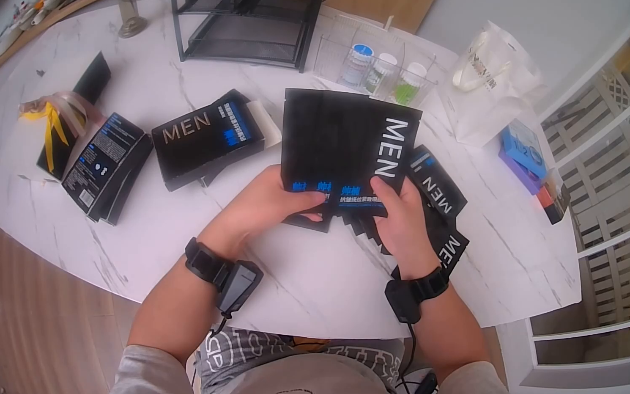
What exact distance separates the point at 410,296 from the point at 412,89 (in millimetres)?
414

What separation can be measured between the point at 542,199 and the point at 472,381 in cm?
59.5

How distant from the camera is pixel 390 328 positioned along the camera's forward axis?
364mm

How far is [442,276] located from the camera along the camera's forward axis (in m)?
0.32

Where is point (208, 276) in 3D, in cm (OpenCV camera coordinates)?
(-13.1, 9.6, 28.9)

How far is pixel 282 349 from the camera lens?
550 millimetres

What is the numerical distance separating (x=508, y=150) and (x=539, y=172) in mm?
147

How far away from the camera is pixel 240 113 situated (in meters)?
0.39

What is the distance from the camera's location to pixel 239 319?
339 millimetres

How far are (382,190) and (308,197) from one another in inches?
3.79

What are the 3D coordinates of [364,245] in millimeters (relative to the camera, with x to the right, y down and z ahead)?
(79, 79, 410)

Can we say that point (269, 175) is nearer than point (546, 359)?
Yes

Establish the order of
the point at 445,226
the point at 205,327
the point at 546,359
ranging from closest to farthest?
the point at 205,327 < the point at 445,226 < the point at 546,359

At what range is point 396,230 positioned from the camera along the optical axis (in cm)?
32.5

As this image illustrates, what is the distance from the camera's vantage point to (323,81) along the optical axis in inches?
21.44

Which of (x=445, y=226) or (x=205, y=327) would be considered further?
(x=445, y=226)

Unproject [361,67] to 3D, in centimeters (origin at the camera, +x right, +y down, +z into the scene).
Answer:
(9.3, -27.1, 49.1)

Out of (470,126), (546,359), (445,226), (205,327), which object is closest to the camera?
(205,327)

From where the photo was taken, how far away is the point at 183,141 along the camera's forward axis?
0.36 m

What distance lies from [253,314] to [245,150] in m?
0.24

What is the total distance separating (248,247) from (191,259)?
4.17 inches

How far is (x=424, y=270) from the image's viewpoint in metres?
0.33

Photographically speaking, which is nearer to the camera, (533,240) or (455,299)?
(455,299)
